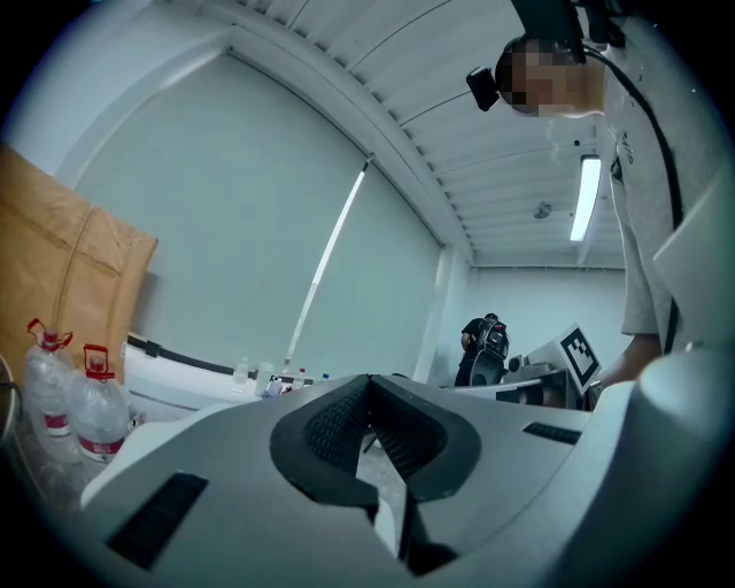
Pixel (287, 238) lies at roughly 1.12 m from the camera.
Seen from the camera, pixel (453, 376) lies at a depth of 2.96 m.
Pixel (505, 287) has a depth from the camera of 2.89 m.
Measured in 3D, the distance from pixel (505, 287) to pixel (223, 257) is 4.11 m.
The straight-line distance between pixel (341, 245) and pixel (440, 171) is 1.70 m.
The distance from the camera to pixel (311, 302) comes out to 1.27 m.
From the viewpoint of this photo, pixel (223, 257) is 0.84 m away.
The straight-line distance between pixel (311, 302) and pixel (287, 238) is 0.50 m.
